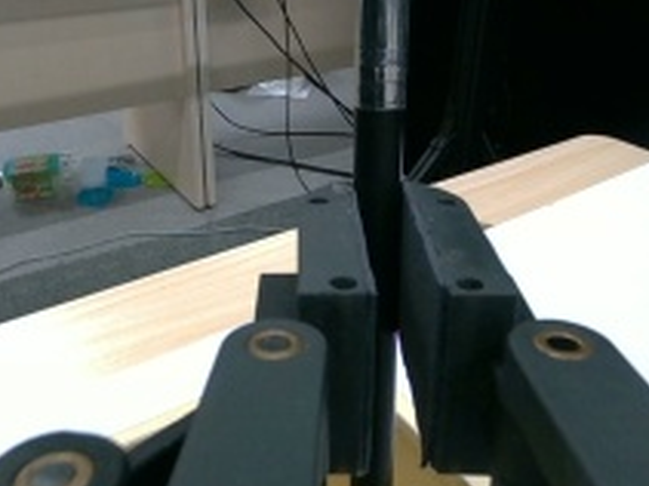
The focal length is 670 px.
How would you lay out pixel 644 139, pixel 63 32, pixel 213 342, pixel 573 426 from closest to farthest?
pixel 573 426
pixel 213 342
pixel 644 139
pixel 63 32

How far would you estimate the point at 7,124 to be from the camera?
4.678 feet

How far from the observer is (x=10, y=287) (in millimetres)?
1506

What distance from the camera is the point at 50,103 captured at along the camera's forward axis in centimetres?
145.2

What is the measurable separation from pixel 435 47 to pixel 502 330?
4.699ft

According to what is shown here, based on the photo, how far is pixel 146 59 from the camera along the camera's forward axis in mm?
1522

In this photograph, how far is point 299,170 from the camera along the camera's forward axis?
6.725 feet

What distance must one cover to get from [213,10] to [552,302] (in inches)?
53.93

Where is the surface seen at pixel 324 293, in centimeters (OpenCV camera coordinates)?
(0.0, 0.6, 7.9)

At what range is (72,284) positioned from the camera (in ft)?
5.00

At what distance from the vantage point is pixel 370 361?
0.08 meters

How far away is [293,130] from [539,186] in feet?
5.94

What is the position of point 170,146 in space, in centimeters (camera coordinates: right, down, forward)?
(-42.8, -27.1, 183.9)

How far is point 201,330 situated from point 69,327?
7.5cm

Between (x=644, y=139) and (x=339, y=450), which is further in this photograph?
(x=644, y=139)

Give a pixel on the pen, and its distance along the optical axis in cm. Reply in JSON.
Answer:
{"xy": [382, 56], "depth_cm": 10.1}

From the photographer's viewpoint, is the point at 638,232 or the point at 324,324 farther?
the point at 638,232

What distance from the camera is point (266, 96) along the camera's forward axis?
2.51 m
